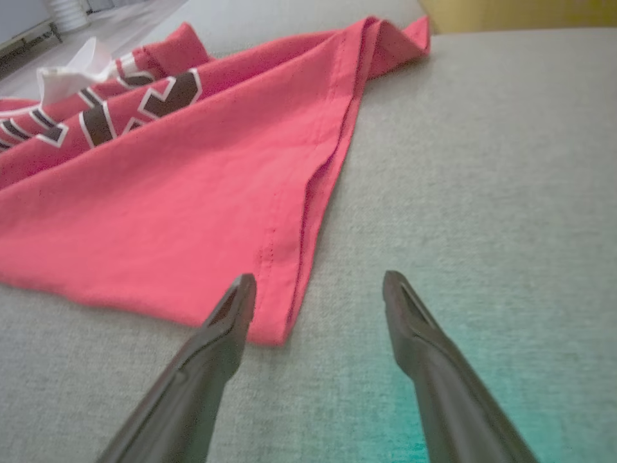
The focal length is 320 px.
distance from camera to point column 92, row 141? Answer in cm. 21.0 cm
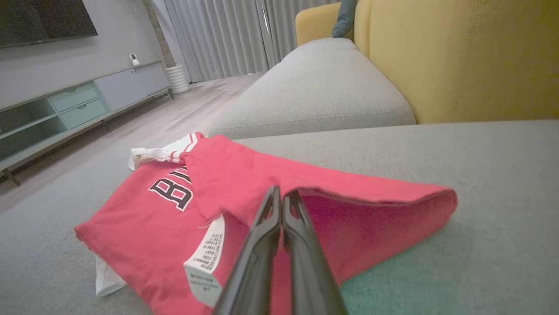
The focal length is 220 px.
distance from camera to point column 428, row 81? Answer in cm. 46.7 cm
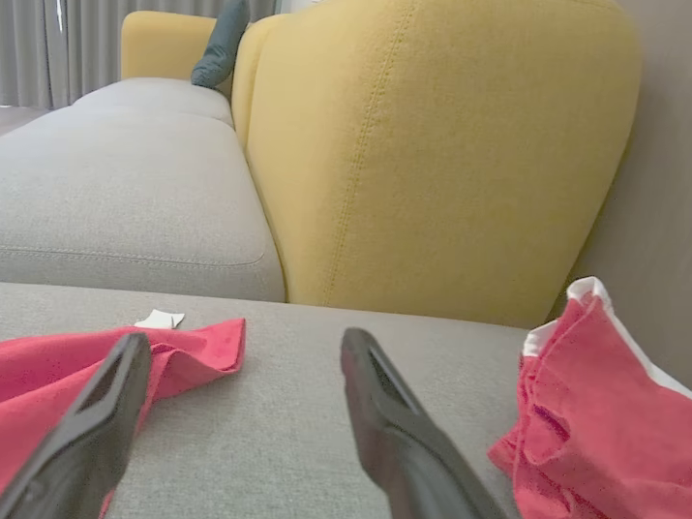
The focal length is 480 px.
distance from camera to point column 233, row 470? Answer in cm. 21.9 cm
